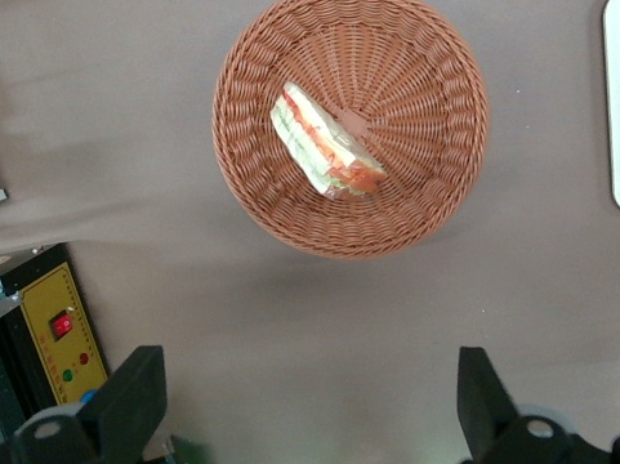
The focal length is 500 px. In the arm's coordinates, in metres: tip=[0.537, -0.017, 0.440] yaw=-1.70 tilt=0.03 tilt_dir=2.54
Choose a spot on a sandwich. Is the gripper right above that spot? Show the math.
Sandwich: at (324, 142)
Spot straight below the gripper: (343, 185)
Gap right in the image ~ -0.018 m
Gap up in the image ~ 0.038 m
Image right, in the arm's axes = (cos(yaw), sin(yaw)) = (cos(-1.70), sin(-1.70)) = (-0.129, -0.992)
Image up, in the arm's axes = (-sin(yaw), cos(yaw)) = (0.992, -0.129)
Move = gap right * image right + gap up * image up = -0.018 * (-0.129, -0.992) + 0.038 * (0.992, -0.129) = (0.040, 0.013) m
Goal = tip + move = (0.537, -0.017) + (0.040, 0.013) = (0.577, -0.004) m
Length of the move = sqrt(0.040**2 + 0.013**2) = 0.042 m
Lined up (within 0.02 m)? 0.042 >= 0.02, so no
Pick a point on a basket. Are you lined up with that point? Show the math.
Basket: at (349, 119)
Spot straight below the gripper: (343, 185)
Gap right in the image ~ 0.006 m
Gap up in the image ~ 0.056 m
Image right, in the arm's axes = (cos(yaw), sin(yaw)) = (cos(-1.70), sin(-1.70)) = (-0.129, -0.992)
Image up, in the arm's axes = (-sin(yaw), cos(yaw)) = (0.992, -0.129)
Move = gap right * image right + gap up * image up = 0.006 * (-0.129, -0.992) + 0.056 * (0.992, -0.129) = (0.055, -0.013) m
Goal = tip + move = (0.537, -0.017) + (0.055, -0.013) = (0.592, -0.030) m
Length of the move = sqrt(0.055**2 + (-0.013)**2) = 0.057 m
Lined up (within 0.02 m)? 0.057 >= 0.02, so no
